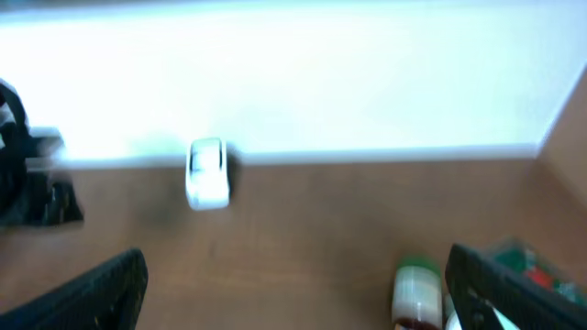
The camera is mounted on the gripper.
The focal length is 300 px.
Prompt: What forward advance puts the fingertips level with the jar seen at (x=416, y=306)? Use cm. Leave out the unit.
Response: 22.0

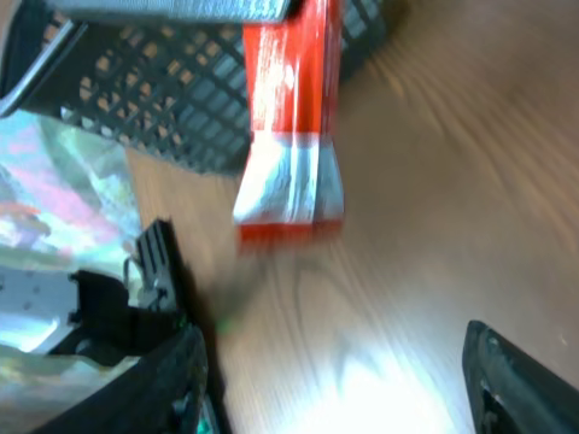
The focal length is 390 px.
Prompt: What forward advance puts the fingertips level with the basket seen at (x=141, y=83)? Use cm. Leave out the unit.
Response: 35.1

